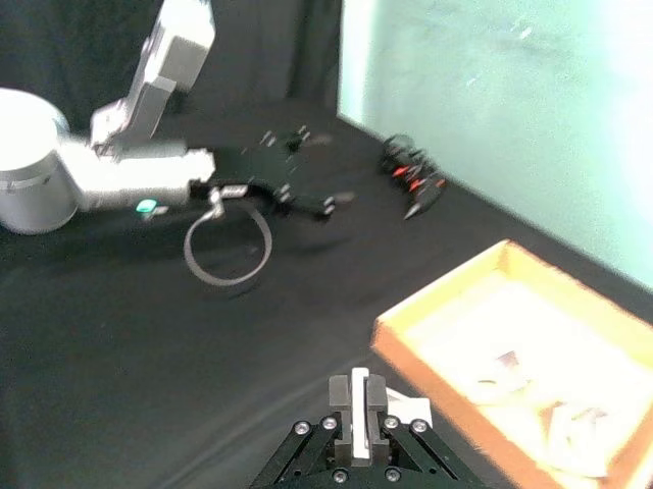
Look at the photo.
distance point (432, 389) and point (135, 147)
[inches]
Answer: 11.8 inches
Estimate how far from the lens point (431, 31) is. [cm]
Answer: 89.1 centimetres
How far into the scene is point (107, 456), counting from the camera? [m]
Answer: 0.273 metres
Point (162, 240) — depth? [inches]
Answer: 17.7 inches
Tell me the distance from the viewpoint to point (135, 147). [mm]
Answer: 309 millimetres
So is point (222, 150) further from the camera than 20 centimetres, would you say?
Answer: yes
